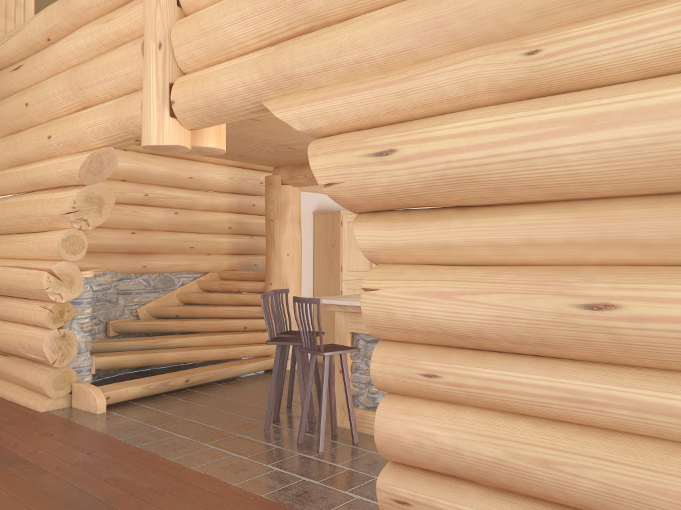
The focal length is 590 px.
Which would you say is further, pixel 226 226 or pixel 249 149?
pixel 226 226

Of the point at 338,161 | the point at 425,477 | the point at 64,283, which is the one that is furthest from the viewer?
the point at 64,283

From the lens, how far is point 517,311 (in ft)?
9.29

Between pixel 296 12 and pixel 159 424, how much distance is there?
4126 mm

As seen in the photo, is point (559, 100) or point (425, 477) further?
point (425, 477)

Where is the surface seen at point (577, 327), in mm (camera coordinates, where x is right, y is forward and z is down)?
(1065, 2649, 324)

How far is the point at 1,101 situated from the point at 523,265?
273 inches

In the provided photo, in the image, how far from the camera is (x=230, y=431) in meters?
5.65

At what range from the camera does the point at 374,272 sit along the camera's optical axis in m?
3.49

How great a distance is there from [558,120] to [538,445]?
152 cm

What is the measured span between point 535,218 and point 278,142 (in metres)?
4.56

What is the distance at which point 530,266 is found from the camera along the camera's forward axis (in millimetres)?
2970

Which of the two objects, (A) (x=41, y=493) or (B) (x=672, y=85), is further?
(A) (x=41, y=493)

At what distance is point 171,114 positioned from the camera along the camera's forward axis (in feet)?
16.6

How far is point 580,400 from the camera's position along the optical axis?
267 cm

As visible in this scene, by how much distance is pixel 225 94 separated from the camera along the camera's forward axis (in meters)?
4.39

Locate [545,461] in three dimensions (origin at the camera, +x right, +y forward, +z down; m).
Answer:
(0.95, 2.73, 0.96)

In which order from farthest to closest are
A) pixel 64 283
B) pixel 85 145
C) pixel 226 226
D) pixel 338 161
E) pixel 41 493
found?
1. pixel 226 226
2. pixel 64 283
3. pixel 85 145
4. pixel 41 493
5. pixel 338 161

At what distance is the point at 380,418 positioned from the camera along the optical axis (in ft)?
11.1

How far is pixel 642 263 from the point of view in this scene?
265cm

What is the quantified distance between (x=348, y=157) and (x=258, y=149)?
4144 mm

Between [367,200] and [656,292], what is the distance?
163 centimetres

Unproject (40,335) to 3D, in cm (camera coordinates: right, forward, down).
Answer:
(-326, 639, 87)
